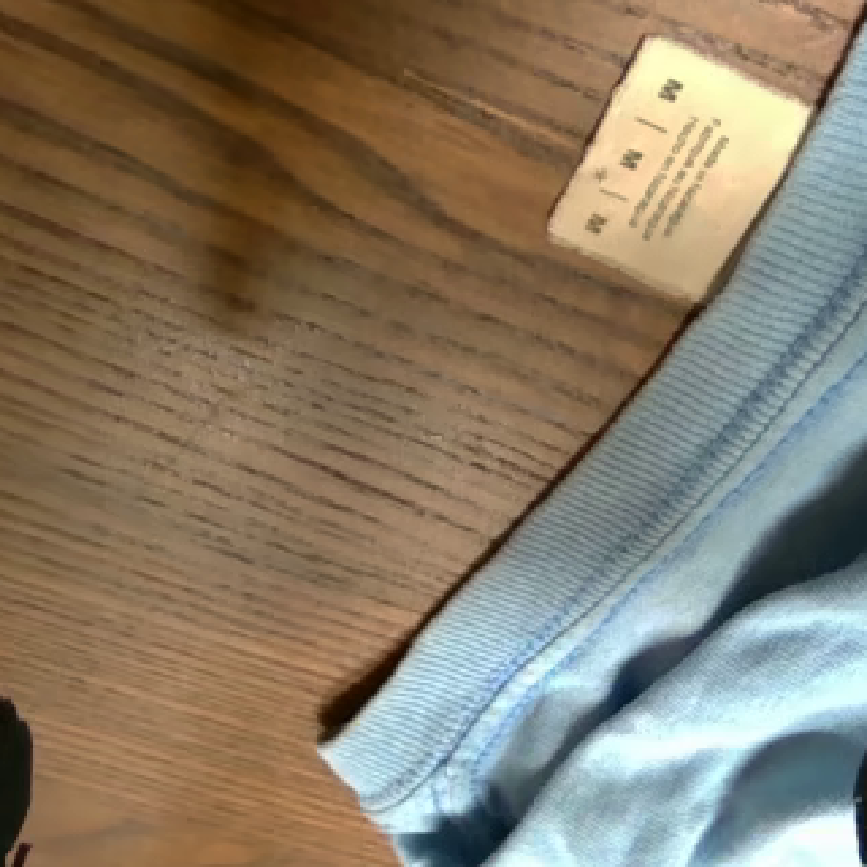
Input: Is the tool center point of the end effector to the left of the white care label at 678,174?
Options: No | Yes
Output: Yes
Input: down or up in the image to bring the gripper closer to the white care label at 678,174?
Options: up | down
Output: up
